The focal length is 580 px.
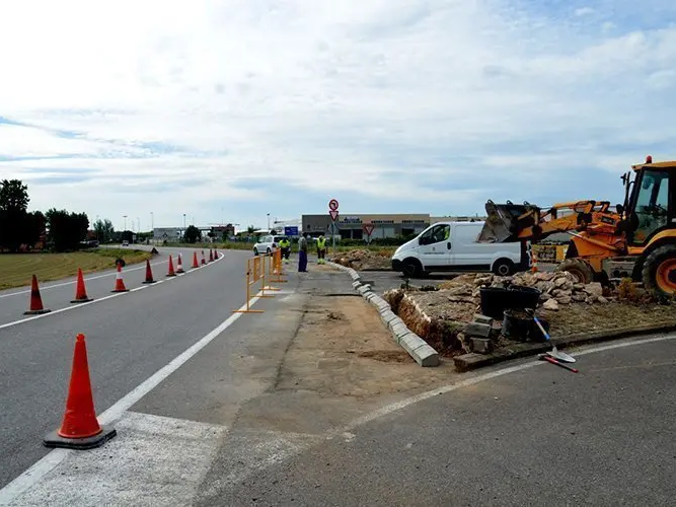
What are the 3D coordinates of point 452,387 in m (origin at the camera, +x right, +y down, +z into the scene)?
(1.24, 1.45, 6.32)

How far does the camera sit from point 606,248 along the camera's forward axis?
13.9m

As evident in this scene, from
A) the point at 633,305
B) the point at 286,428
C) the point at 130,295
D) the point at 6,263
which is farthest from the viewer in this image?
the point at 6,263

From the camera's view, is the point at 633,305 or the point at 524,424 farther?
the point at 633,305

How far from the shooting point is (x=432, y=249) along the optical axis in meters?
22.1

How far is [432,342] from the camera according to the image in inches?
343

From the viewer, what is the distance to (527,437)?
4834mm

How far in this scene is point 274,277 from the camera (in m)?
22.8

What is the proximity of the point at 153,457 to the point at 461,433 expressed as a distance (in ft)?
8.17

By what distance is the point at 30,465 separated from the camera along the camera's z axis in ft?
13.8

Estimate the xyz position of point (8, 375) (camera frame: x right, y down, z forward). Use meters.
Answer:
(-3.93, 1.46, 6.93)

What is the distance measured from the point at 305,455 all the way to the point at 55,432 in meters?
2.10

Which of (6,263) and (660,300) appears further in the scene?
(6,263)

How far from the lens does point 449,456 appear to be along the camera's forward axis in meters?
4.43

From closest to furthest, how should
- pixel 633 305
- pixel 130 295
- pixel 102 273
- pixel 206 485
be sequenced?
pixel 206 485
pixel 633 305
pixel 130 295
pixel 102 273

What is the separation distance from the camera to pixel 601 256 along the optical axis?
552 inches

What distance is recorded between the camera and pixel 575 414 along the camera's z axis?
5.41 meters

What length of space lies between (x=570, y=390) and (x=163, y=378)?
4512 mm

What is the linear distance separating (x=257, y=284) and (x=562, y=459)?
53.1ft

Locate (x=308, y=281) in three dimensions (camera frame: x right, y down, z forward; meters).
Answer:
(-1.06, 1.01, 21.07)

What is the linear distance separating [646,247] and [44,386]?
11452 millimetres

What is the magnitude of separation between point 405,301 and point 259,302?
166 inches
